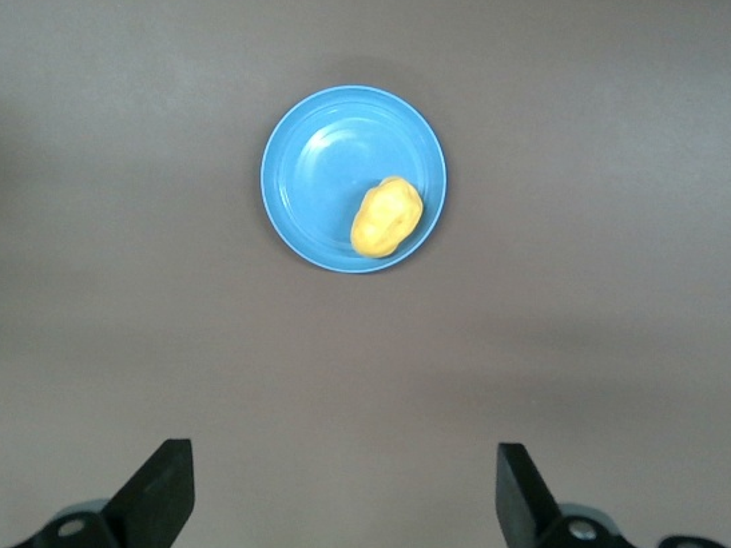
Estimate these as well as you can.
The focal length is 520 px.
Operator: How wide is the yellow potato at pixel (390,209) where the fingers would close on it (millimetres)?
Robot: 59 millimetres
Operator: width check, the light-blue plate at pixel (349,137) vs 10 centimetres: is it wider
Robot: yep
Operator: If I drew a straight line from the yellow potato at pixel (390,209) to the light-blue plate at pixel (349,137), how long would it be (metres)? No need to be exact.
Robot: 0.10 metres
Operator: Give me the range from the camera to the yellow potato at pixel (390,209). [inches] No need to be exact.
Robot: 21 inches
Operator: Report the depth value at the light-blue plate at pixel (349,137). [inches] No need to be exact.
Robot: 22 inches
